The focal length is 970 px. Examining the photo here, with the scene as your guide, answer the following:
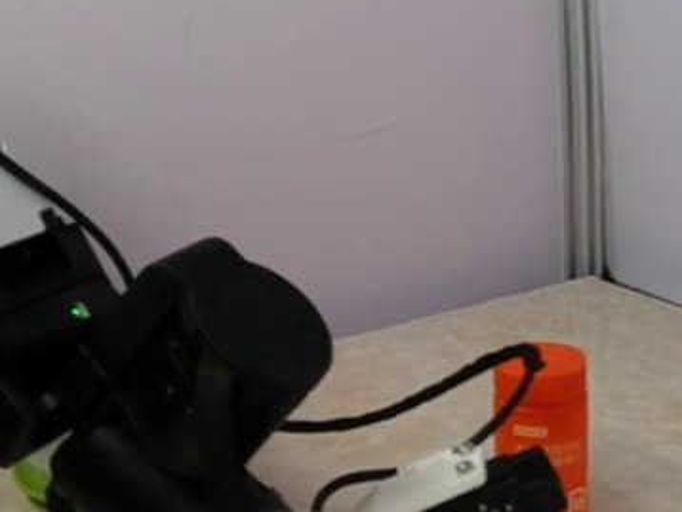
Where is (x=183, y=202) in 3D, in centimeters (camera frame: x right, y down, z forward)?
(-13.9, -4.7, 85.3)

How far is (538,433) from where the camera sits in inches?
20.31

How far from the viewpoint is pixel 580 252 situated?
106.0cm

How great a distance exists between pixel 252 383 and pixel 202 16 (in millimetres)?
582

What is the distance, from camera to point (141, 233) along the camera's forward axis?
841mm

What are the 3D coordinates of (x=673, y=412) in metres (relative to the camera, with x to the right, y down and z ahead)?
(0.243, 0.113, 0.686)

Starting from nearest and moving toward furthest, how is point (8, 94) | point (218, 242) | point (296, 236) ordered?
point (218, 242) → point (8, 94) → point (296, 236)

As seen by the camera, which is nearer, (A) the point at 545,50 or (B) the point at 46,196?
(B) the point at 46,196

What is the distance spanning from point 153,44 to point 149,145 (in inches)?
3.42

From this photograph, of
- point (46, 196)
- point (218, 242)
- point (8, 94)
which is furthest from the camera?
point (8, 94)

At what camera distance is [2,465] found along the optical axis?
0.361 meters

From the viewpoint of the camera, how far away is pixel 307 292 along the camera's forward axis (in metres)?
0.933

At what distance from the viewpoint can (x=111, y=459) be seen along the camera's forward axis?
0.340 meters

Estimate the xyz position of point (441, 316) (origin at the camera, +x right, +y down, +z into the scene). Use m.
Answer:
(0.096, 0.058, 0.930)

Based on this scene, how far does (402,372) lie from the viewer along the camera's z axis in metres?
0.808

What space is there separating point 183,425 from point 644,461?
401 millimetres

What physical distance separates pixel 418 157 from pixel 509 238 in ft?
0.497

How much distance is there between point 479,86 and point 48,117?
43.1cm

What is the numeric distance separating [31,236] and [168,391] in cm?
10.3

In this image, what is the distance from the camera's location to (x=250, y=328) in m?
0.321

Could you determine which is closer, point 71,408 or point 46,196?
point 71,408

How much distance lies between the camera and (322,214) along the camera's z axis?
920mm

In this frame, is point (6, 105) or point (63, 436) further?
point (6, 105)
